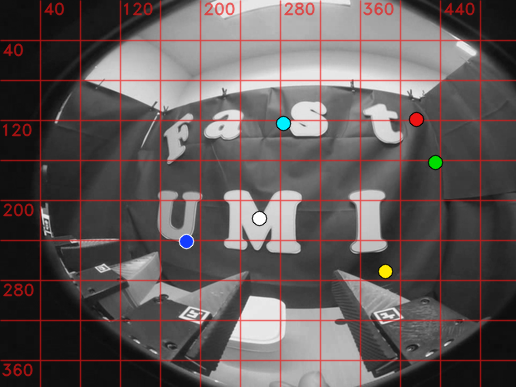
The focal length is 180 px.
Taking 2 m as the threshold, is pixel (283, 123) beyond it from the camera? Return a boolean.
false

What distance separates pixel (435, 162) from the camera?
0.475 m

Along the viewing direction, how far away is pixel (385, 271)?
0.523 m

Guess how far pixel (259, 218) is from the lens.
0.733 m

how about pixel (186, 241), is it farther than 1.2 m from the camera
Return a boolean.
false

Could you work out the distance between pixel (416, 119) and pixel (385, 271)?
0.917 m

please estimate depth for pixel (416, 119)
0.528 m

